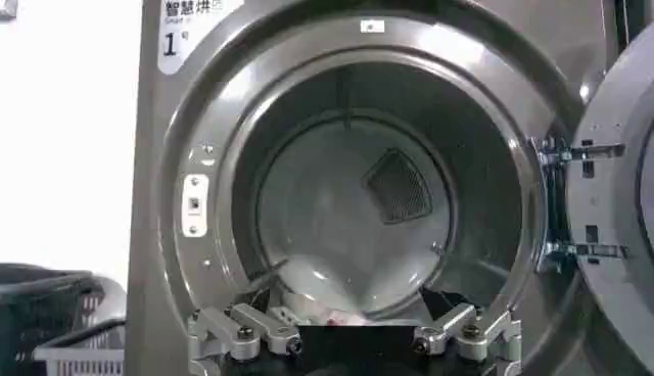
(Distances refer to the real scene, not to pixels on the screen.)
Query: how far between the spot at [425, 45] and the spot at [192, 33]
Answer in a sentence.
Result: My estimate is 13.0 cm.
Query: If I'm looking through this camera, how far away is the spot at [243, 82]? Tell me briefly.
Result: About 18.7 cm from the camera.
Query: How far into the scene is the spot at [149, 37], counting from the camera? Tell me briefly.
Result: Depth: 18.7 cm.
Query: What distance is there between the spot at [243, 82] and the spot at [170, 19]? Tell me briefly.
Result: 5.5 cm or so.
Query: Check: the spot at [281, 79] nearer than 10 cm to camera? Yes or no?
Result: no
Query: If I drew a straight line from the spot at [149, 37] to the spot at [281, 79], how long would it be? Tell me briefly.
Result: Close to 7.8 cm.
Query: Tell me the distance from the camera to the spot at [192, 33]. Tell me briefly.
Result: Approximately 18.9 cm.
